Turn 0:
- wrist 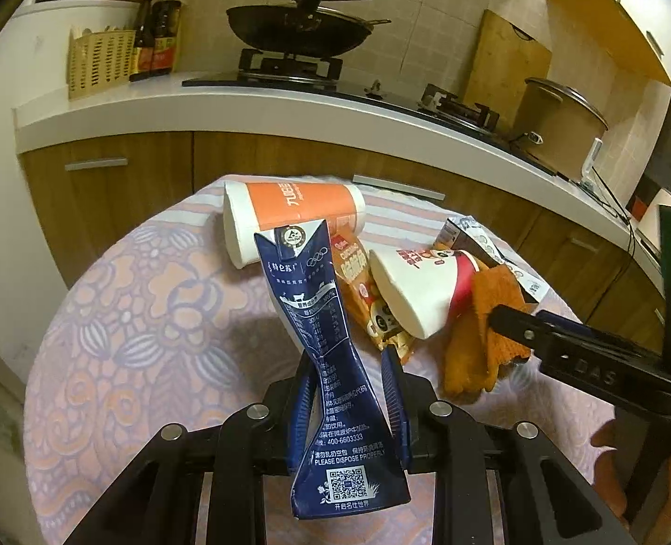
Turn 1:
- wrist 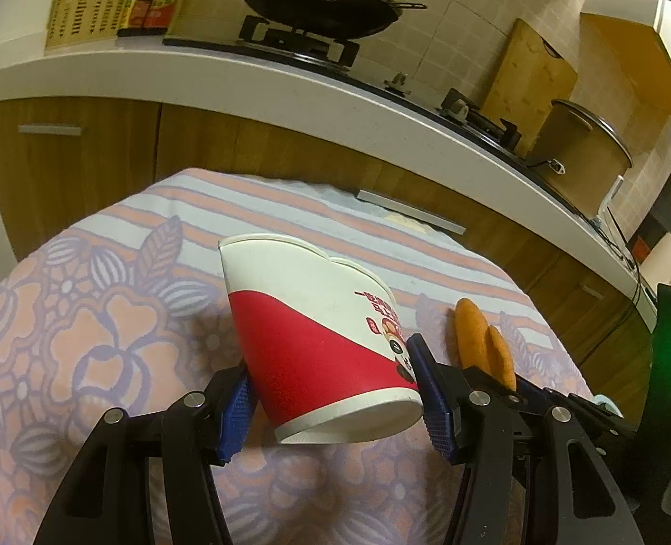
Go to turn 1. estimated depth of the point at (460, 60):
63 cm
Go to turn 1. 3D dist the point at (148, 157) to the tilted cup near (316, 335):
30 cm
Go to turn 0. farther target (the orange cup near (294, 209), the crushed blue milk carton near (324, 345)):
the orange cup
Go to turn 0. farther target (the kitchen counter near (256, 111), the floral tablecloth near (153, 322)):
the kitchen counter
